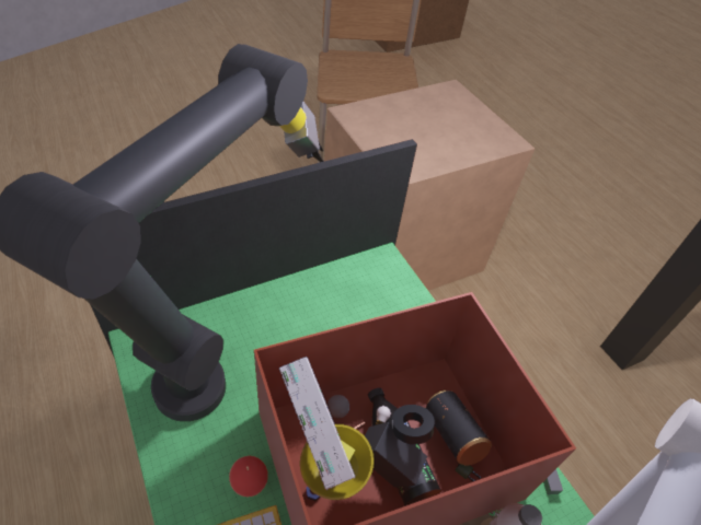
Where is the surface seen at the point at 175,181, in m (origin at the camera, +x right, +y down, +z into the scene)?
(-0.227, -0.106, 0.690)

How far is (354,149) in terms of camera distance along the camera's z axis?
5.958 ft

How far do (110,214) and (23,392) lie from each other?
1.562m

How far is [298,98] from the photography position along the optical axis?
94.6 cm

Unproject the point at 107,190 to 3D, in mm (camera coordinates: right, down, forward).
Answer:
(-276, -82, 600)

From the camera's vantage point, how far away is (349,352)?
3.210ft

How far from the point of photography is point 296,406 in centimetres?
81.5

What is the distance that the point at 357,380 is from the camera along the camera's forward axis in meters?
1.071

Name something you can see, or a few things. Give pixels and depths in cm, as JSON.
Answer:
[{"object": "box", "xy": [394, 456], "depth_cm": 84.9}, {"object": "ball", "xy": [337, 406], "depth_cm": 100.5}]

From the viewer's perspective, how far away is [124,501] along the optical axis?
5.170ft

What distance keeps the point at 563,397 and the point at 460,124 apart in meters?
1.019

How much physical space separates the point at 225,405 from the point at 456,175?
3.534 feet

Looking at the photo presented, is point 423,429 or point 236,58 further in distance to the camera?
point 236,58

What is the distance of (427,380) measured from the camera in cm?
110.6

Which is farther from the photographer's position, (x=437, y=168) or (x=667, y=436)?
(x=437, y=168)

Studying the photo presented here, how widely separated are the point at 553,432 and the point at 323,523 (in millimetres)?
398

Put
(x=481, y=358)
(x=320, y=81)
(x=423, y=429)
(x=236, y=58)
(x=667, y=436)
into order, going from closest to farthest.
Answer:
(x=667, y=436) < (x=423, y=429) < (x=236, y=58) < (x=481, y=358) < (x=320, y=81)

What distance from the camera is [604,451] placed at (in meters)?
1.839
